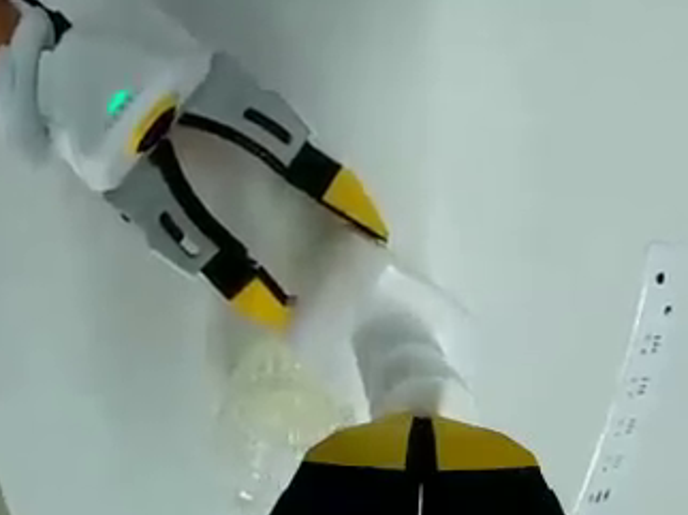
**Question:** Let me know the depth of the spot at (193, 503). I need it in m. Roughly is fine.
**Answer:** 0.31

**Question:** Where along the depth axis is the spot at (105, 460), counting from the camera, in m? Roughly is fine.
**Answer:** 0.30

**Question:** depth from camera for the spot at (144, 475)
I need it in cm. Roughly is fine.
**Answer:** 30

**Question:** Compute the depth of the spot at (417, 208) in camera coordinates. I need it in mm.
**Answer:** 273

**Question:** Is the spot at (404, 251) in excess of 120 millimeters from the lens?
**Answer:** Yep

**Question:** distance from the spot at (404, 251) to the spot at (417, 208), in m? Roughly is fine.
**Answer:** 0.03

